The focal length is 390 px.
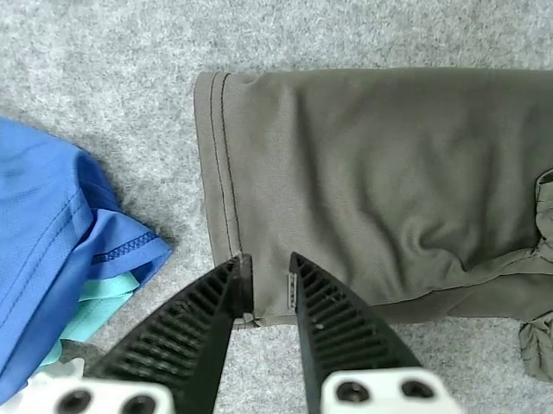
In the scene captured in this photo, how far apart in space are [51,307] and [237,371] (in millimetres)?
133

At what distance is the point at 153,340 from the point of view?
0.092 metres

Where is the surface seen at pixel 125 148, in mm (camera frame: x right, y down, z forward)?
(-88, -34, 248)

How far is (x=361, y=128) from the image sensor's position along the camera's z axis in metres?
0.242

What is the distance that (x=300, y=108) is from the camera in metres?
0.240

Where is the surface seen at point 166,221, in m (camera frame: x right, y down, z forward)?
(-0.065, 0.012, 0.257)

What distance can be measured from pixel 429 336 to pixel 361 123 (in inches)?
5.98

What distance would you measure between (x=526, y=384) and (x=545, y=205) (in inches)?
5.10

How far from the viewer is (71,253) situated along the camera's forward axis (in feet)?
0.677

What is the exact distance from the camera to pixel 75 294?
0.211m

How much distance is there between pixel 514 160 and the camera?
24.4 cm

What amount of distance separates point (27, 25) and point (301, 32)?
0.534 ft

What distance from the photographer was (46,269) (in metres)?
0.203

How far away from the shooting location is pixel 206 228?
258 millimetres

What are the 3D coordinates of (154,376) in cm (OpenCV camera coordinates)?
(-2.3, 3.6, 8.2)

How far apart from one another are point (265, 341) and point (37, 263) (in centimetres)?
15.1

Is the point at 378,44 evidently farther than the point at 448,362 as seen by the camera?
No

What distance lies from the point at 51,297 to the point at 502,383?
29.6 cm

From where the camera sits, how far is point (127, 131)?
0.246 metres

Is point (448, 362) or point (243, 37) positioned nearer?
point (243, 37)
